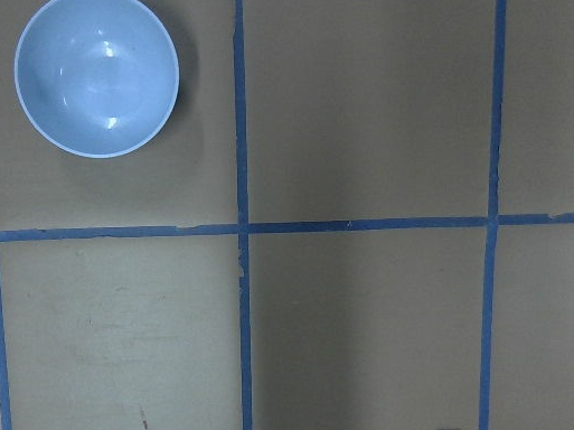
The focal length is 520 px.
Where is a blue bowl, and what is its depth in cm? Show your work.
Position in the image: (95, 57)
Opposite edges: (15, 72), (178, 72)
Span in the image = 178 - 15 = 163 px
Physical span ≈ 13.4 cm
Depth = focal length · physical span / span in the image = 520 · 13.4 / 163 = 42.7 cm
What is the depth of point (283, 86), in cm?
48.4
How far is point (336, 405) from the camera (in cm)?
52.4
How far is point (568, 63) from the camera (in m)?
0.485
